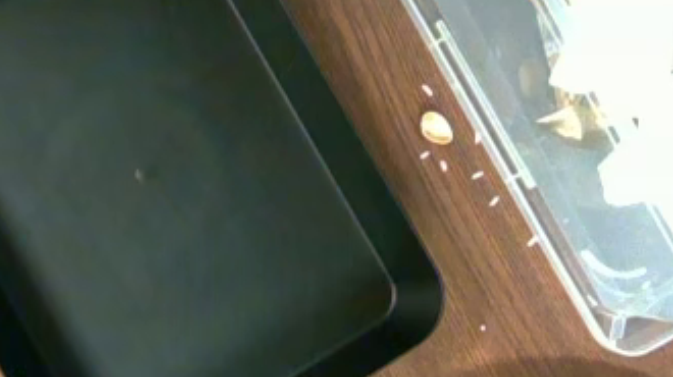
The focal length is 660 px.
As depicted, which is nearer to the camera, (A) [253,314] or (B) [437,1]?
(A) [253,314]

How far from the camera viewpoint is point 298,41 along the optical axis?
328 mm

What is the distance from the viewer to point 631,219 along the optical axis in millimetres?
366

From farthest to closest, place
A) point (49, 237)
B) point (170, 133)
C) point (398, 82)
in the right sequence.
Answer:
1. point (398, 82)
2. point (170, 133)
3. point (49, 237)

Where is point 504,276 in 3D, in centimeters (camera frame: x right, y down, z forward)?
(9.1, 4.8, 36.9)

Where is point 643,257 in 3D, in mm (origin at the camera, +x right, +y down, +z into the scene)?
(168, 39, 375)

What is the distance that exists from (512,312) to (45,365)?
0.243m

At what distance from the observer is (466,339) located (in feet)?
1.173

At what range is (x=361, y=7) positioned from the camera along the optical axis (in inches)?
14.60

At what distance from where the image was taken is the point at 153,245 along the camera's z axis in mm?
321

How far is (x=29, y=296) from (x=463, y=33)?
0.267 m

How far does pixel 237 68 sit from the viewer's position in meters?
0.345

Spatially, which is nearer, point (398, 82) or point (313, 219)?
point (313, 219)

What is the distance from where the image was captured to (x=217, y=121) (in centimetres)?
33.8

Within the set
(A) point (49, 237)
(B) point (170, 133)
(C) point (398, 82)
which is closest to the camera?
(A) point (49, 237)

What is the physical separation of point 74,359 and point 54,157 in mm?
98

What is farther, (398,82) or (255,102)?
(398,82)

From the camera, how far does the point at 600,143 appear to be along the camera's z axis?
359 mm

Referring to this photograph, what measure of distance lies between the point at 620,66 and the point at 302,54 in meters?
0.164

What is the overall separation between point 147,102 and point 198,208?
60 mm

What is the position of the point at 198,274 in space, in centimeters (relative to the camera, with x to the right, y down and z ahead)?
(-6.9, 4.3, 32.5)

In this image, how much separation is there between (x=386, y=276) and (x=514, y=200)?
0.087m

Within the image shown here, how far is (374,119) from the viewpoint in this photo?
363 millimetres
